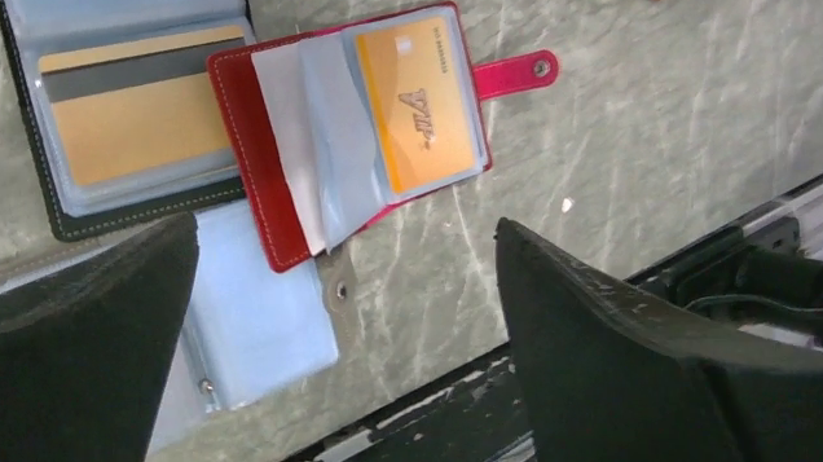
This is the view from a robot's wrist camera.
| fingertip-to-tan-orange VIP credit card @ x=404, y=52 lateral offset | 24 mm right |
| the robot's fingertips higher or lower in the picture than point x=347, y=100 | lower |
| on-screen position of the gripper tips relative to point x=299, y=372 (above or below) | above |
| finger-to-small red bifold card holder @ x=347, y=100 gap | 135 mm |
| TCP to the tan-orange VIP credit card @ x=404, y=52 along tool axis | 152 mm |
